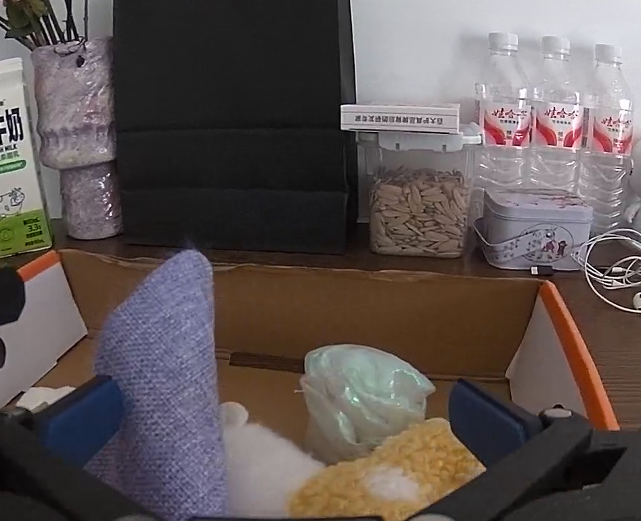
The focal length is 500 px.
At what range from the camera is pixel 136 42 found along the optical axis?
0.470 meters

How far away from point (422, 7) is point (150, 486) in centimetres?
54.4

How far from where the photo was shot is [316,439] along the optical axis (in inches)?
8.57

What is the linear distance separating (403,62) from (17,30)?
17.85 inches

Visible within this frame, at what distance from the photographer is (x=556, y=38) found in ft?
1.519

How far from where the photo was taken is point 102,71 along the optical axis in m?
0.494

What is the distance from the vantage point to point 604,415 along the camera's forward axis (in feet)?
0.505

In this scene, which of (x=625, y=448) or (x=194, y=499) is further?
(x=194, y=499)

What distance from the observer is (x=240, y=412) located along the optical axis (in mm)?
204

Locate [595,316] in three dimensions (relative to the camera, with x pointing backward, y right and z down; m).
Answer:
(-0.366, 0.225, 0.045)

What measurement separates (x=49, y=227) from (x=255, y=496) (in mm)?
508

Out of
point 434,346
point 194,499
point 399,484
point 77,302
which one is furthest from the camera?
point 77,302

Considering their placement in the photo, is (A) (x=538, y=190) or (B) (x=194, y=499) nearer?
(B) (x=194, y=499)

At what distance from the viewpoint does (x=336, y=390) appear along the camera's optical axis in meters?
0.209

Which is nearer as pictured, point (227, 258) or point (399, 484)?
point (399, 484)

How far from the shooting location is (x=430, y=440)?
17.7 cm

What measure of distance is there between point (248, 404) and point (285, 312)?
6.0 cm

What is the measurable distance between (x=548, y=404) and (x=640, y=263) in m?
0.305

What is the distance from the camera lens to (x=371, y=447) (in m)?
0.198

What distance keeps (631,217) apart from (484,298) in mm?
367

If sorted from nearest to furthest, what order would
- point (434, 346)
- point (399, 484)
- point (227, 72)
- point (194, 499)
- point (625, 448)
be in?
point (625, 448) → point (194, 499) → point (399, 484) → point (434, 346) → point (227, 72)

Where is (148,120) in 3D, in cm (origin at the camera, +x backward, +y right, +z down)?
(-49.9, -18.1, -14.9)

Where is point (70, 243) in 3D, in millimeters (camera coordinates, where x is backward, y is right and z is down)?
(-552, -299, -20)
